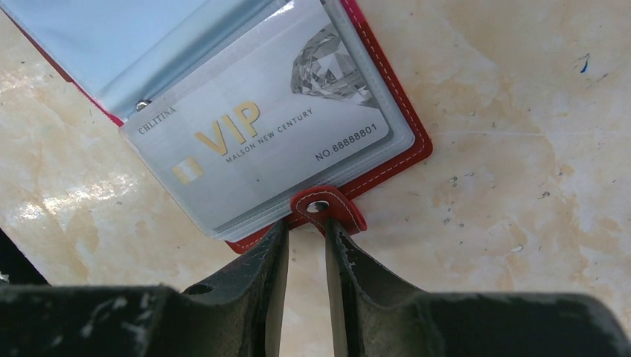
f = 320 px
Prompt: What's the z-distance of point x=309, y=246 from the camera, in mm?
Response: About 158 mm.

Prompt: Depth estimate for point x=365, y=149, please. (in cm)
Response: About 11.8 cm.

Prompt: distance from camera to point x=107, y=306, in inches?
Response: About 1.3 in.

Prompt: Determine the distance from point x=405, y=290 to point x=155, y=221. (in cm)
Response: About 12.9 cm.

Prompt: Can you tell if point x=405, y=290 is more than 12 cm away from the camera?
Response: Nope.

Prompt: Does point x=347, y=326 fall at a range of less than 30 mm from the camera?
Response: Nope.

